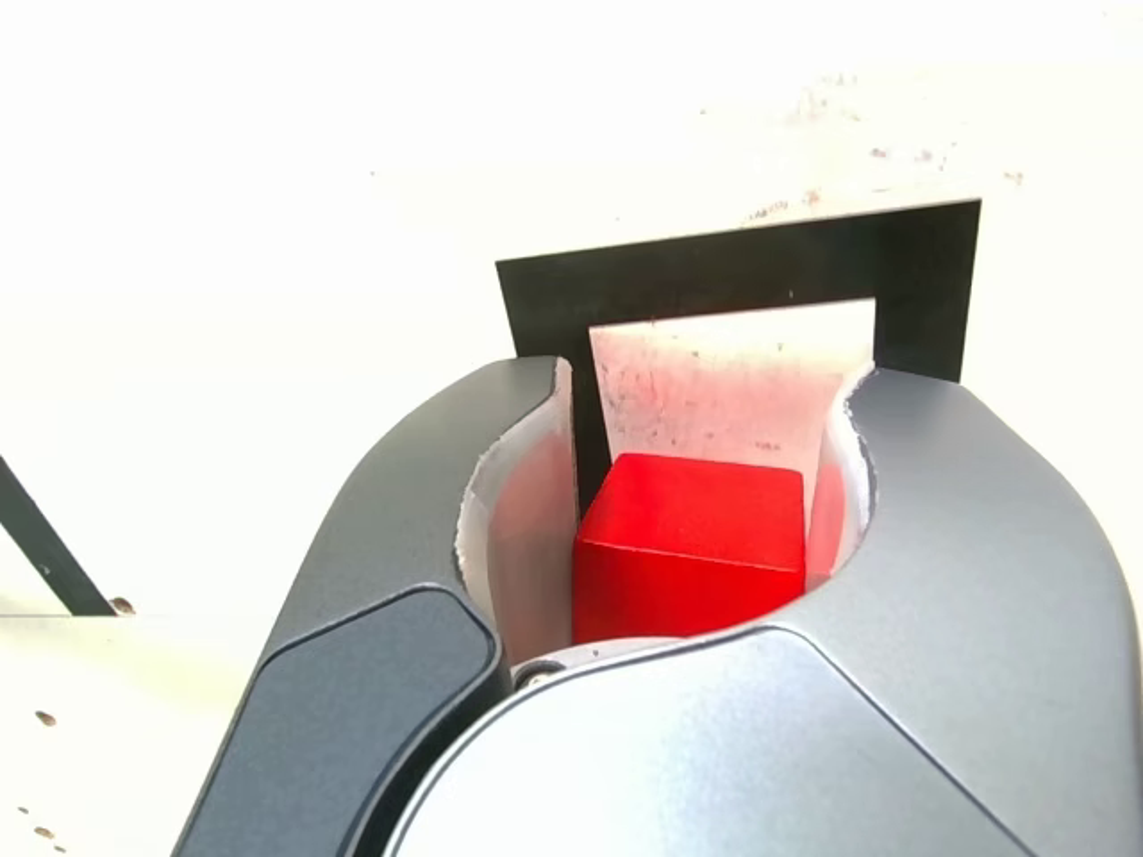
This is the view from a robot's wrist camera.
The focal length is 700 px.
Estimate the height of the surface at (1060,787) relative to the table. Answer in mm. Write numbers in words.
One hundred twelve millimetres.
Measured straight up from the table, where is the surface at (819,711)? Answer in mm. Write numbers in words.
One hundred eight millimetres.
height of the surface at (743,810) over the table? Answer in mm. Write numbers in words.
One hundred sixteen millimetres.
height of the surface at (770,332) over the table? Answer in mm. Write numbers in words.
Zero millimetres.
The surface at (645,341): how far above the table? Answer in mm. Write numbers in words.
Zero millimetres.
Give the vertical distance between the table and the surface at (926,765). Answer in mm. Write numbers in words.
One hundred twelve millimetres.
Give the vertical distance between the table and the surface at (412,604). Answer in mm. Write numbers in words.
Ninety-seven millimetres.
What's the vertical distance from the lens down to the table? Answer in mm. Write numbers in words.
One hundred forty-six millimetres.
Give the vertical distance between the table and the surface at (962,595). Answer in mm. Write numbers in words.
Ninety-four millimetres.
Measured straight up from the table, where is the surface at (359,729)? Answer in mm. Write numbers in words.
One hundred eleven millimetres.
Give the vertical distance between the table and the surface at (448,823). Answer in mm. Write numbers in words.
One hundred nineteen millimetres.
